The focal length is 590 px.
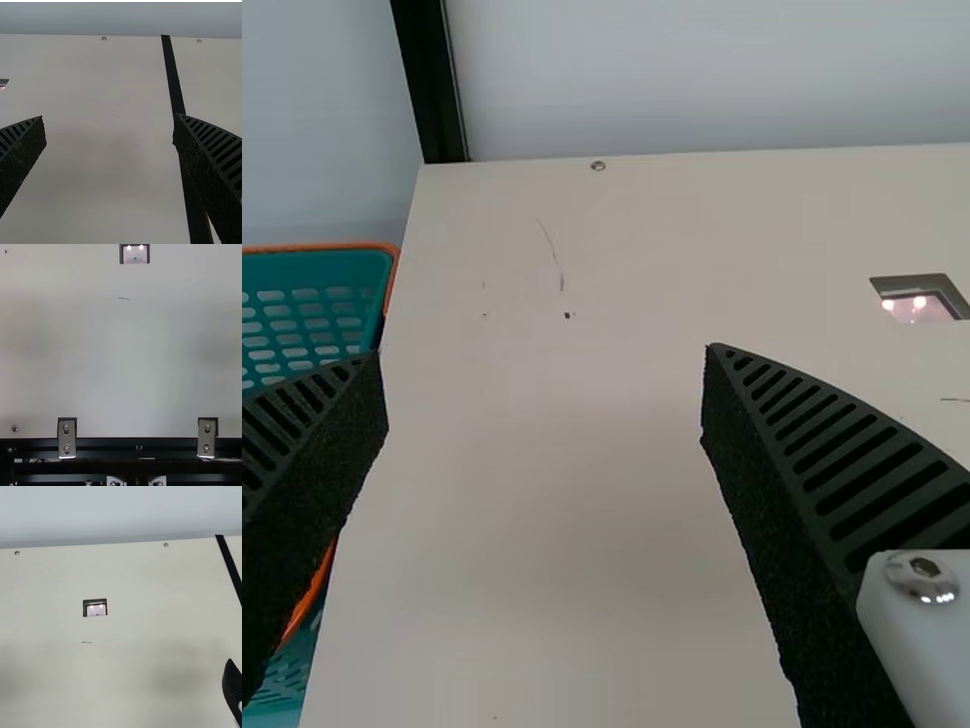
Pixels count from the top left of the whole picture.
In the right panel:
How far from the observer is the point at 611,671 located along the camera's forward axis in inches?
10.63

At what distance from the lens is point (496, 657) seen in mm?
271

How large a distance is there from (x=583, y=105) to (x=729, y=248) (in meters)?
0.226

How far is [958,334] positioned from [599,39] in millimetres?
392

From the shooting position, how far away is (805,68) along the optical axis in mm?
575

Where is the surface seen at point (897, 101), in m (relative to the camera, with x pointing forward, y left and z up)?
(0.607, -0.299, 0.270)

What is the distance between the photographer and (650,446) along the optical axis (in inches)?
13.79

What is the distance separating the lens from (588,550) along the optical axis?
30.7 centimetres

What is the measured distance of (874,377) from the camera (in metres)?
0.392

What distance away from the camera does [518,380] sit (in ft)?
1.246

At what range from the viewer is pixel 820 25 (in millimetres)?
548

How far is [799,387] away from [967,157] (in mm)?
602

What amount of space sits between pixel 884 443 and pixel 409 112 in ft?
1.939

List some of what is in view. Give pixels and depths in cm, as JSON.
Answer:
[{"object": "teal basket", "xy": [265, 273], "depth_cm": 54.5}]

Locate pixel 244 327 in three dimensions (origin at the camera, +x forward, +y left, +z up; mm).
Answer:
(578, 365, 36)

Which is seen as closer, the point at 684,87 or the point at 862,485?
the point at 862,485

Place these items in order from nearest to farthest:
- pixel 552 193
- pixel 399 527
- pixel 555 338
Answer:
pixel 399 527
pixel 555 338
pixel 552 193

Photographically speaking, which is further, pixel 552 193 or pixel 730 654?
pixel 552 193
